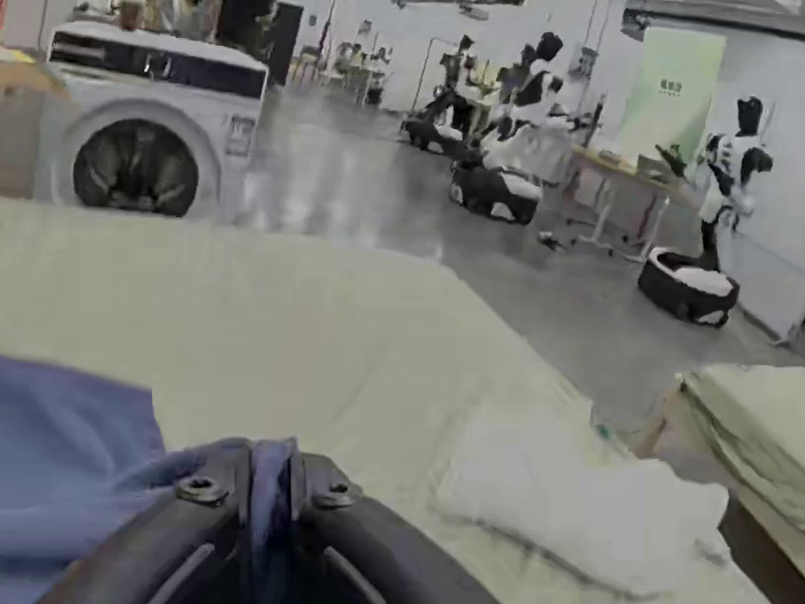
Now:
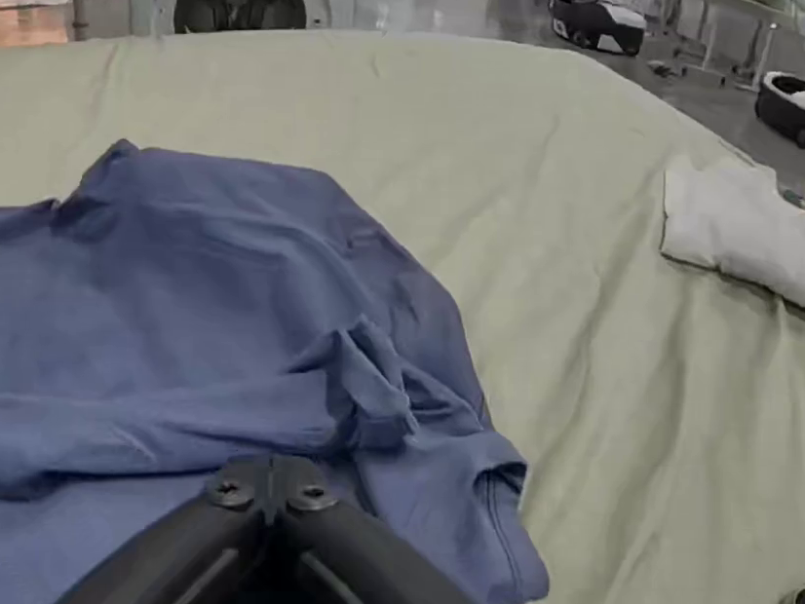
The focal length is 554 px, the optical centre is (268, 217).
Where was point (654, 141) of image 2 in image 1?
[471, 380]
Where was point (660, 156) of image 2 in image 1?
[470, 397]
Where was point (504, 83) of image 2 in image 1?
[346, 304]
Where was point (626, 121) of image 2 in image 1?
[452, 352]
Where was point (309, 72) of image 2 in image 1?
[167, 281]
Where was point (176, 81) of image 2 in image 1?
[48, 273]
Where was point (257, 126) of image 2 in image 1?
[104, 341]
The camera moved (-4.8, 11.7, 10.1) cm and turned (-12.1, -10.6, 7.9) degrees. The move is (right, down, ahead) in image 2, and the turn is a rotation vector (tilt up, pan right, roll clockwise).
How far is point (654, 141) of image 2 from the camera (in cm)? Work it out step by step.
In image 1: (471, 380)
Lens distortion: too large to triangulate
Depth ≈ 58.0 cm
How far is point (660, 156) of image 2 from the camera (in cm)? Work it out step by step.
In image 1: (470, 397)
Lens distortion: too large to triangulate
Depth ≈ 54.1 cm
